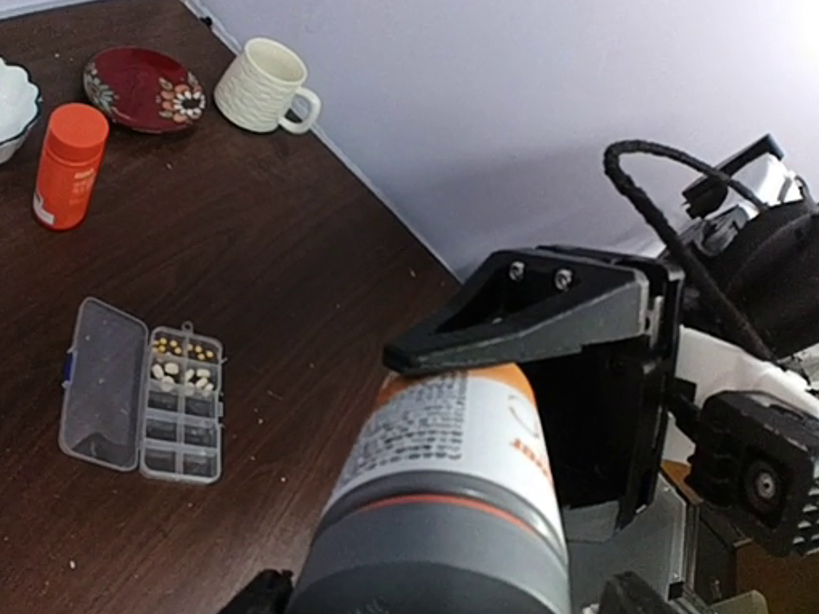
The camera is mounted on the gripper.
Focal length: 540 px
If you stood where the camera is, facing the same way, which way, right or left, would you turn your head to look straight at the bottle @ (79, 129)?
left
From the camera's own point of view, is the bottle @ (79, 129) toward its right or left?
left
